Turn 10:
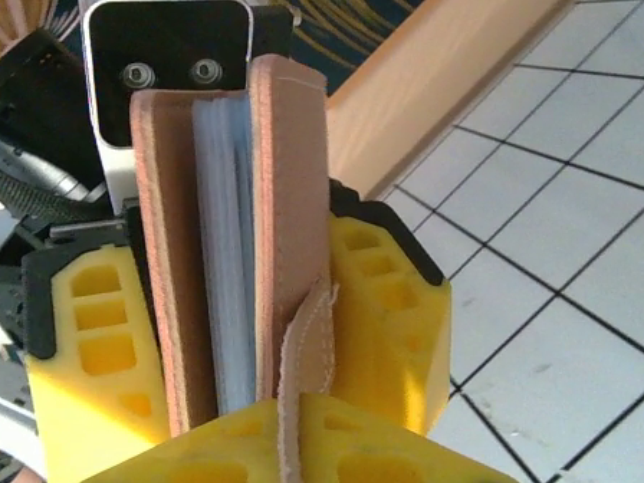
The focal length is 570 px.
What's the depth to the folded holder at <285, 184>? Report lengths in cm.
Roughly 9.3 cm.
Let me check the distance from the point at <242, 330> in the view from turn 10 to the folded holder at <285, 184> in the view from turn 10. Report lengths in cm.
Roughly 2.8 cm.
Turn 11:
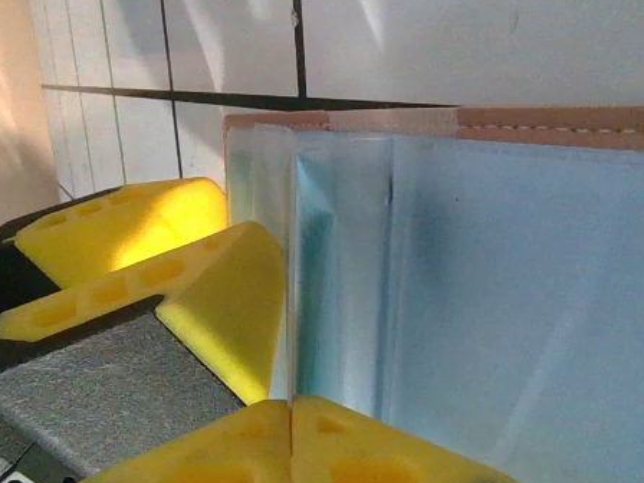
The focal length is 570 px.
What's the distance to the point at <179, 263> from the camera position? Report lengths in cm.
Roughly 12.3 cm.
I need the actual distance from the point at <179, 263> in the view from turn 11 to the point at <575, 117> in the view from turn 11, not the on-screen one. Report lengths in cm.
Roughly 8.2 cm.
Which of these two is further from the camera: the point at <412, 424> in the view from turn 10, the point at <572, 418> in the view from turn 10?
The point at <572, 418> in the view from turn 10.
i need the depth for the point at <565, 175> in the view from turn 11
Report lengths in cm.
Roughly 8.0 cm.
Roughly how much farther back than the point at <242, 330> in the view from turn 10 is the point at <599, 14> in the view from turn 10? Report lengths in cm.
Roughly 52.5 cm.
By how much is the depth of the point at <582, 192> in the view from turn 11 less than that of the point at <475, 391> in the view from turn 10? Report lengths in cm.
34.3 cm.
